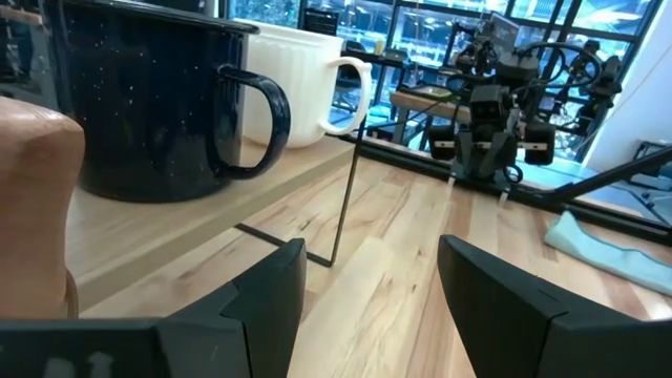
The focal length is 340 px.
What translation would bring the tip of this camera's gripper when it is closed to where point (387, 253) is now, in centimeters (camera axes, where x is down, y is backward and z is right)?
(6.0, -33.3, 5.3)

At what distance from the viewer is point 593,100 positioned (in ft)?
5.662

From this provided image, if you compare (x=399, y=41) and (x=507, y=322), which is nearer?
(x=507, y=322)

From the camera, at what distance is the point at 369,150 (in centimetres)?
82.7

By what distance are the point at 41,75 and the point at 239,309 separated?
355.5cm

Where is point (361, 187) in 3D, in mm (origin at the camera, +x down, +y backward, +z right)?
(-9, -636, 42)

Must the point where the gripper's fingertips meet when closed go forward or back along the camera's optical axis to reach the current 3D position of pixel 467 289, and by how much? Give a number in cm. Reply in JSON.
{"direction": "back", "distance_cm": 2.4}

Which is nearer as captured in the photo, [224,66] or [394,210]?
[224,66]

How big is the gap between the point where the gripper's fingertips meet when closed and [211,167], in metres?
0.111

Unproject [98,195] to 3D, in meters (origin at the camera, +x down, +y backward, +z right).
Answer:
(0.002, -0.169, -0.121)

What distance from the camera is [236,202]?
0.626 feet

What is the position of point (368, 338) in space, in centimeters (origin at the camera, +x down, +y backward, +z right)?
(13.3, -30.9, 2.6)

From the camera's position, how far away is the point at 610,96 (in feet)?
5.534

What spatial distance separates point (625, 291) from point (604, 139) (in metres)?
4.591

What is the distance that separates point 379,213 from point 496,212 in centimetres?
25.1

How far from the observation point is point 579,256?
0.525 metres

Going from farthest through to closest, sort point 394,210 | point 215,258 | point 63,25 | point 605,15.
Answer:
point 605,15 > point 394,210 > point 215,258 > point 63,25

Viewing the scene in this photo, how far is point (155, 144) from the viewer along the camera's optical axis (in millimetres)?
156

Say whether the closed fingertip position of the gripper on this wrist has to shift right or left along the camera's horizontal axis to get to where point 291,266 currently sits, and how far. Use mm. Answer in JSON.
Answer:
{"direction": "left", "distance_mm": 22}

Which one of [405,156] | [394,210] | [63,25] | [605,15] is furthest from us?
[605,15]

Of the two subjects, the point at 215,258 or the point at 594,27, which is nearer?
the point at 215,258

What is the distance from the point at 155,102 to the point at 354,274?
29.4cm

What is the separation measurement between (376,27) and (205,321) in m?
4.478

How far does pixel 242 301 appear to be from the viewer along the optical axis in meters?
0.065

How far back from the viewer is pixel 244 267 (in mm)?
367

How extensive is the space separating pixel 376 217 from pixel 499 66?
0.316m

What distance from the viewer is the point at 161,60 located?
5.58 inches
